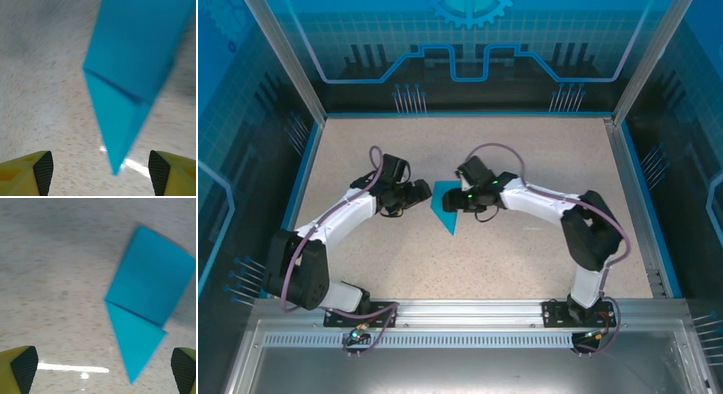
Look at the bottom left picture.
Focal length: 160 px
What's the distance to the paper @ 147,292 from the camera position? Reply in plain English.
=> Around 8.0 inches.
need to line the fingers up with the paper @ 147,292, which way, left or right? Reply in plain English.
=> Pretty sure it's right.
